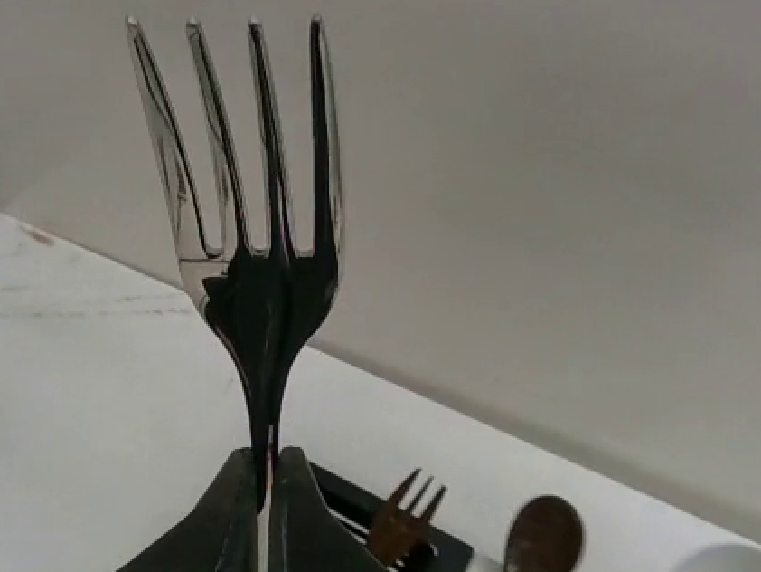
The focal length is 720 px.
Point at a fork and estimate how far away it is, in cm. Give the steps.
Location: (394, 531)
Edges: (386, 503), (428, 537)
Apparent size = √((428 − 386)² + (537 − 503)²) = 54 px
Real size ≈ 2.6 cm
Distance from the camera = focal length × real size ÷ apparent size = 720 × 2.6 ÷ 54 = 34.7 cm
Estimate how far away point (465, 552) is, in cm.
34.3
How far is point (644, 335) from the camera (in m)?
0.434
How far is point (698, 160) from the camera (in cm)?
34.5
